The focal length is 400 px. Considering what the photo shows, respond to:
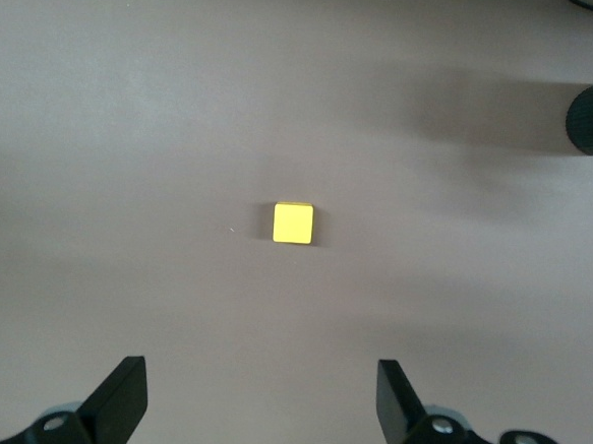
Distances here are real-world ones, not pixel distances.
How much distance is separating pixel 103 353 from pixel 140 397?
1.735 feet

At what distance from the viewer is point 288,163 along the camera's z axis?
555 mm

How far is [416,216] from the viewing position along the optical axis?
1.847 feet

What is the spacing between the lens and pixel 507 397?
0.596 meters

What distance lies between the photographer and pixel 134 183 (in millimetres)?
562

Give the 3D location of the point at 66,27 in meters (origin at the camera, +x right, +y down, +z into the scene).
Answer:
(-0.317, -0.268, 0.535)

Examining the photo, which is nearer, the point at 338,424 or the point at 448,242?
the point at 448,242

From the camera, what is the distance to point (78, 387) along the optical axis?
604 millimetres

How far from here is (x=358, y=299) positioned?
22.81 inches

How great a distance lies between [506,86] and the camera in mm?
539

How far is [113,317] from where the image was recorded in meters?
0.588

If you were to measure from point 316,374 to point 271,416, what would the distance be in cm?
10.0

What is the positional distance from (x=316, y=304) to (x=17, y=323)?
18.08 inches

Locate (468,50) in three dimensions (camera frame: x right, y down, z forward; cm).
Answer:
(23.2, -23.2, 53.3)

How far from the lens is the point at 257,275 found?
1.894ft

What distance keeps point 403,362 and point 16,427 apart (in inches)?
24.37

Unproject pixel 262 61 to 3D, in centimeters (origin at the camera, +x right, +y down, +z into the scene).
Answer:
(-4.6, -22.0, 53.8)

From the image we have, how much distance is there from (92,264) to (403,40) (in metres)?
0.547

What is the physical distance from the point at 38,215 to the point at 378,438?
617 millimetres

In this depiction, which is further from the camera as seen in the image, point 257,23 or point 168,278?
point 168,278
